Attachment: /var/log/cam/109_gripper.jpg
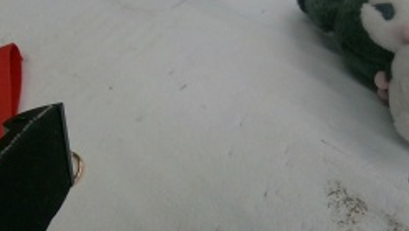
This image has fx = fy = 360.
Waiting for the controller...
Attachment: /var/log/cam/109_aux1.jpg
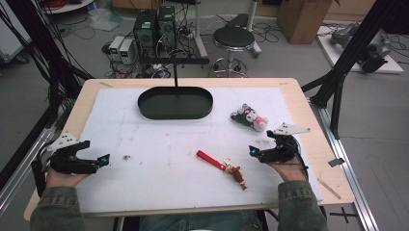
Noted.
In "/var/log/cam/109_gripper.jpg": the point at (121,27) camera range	25 cm
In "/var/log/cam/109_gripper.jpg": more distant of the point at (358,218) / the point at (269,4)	the point at (269,4)
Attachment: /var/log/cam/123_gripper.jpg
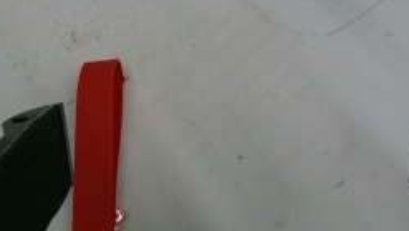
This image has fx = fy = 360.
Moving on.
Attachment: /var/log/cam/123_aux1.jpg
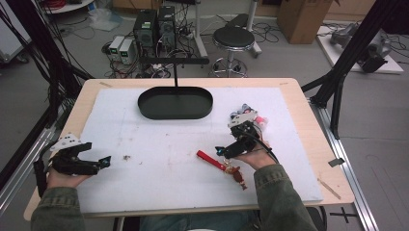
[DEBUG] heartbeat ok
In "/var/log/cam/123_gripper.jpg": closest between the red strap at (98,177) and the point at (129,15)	the red strap at (98,177)
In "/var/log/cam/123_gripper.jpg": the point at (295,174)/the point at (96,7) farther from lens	the point at (96,7)
